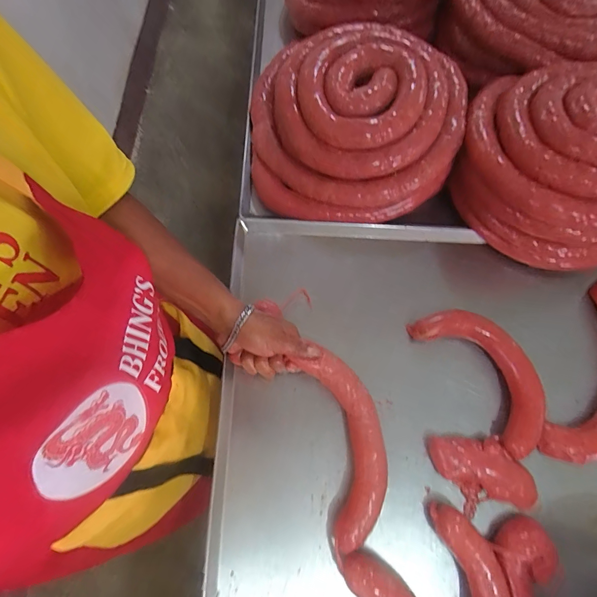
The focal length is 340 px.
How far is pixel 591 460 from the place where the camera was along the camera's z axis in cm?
44.6

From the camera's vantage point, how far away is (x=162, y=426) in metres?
0.390

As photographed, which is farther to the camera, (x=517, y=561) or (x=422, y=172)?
(x=422, y=172)

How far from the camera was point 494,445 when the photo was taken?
43.9 centimetres

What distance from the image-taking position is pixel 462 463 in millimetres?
428

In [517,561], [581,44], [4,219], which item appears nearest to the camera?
[4,219]

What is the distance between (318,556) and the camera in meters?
0.405

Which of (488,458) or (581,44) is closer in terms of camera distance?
(488,458)

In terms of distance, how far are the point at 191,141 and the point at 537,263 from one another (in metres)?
1.719

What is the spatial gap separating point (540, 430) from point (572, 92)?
45.7cm

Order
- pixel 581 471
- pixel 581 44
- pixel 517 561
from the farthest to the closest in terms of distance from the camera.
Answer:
pixel 581 44
pixel 581 471
pixel 517 561

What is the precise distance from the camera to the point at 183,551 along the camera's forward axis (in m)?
1.096

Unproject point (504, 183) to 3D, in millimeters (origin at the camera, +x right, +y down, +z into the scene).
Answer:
(284, -159, 468)

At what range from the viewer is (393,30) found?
531 millimetres

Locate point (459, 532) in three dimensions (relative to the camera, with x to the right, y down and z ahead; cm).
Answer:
(18.5, 27.0, 39.2)

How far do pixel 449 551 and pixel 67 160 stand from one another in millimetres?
612

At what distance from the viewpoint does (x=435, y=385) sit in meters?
0.477

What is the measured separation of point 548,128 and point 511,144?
0.051 metres

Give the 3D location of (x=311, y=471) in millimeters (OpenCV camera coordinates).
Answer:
(17, 225, 440)

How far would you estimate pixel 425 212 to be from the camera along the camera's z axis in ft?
1.937

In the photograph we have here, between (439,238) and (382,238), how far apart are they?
9.4 cm

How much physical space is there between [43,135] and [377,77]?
0.419 meters

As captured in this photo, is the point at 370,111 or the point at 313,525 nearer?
the point at 313,525
